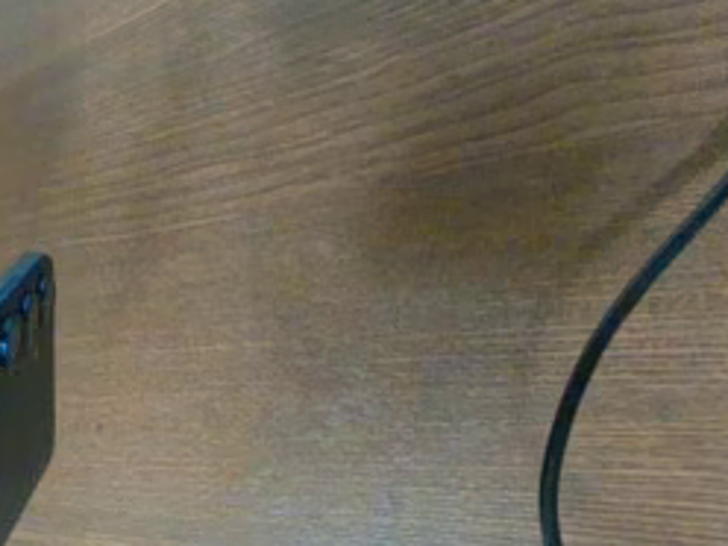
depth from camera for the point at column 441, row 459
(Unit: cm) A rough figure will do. 31 cm or so.
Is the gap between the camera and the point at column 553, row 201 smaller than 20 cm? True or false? false
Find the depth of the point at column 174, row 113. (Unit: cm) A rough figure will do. I'd estimate 42 cm.
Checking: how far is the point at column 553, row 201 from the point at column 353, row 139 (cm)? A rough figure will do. I'd say 9 cm.
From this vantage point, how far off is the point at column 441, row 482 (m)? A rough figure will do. The depth is 0.31 m.
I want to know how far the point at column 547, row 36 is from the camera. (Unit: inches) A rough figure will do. Depth: 12 in.
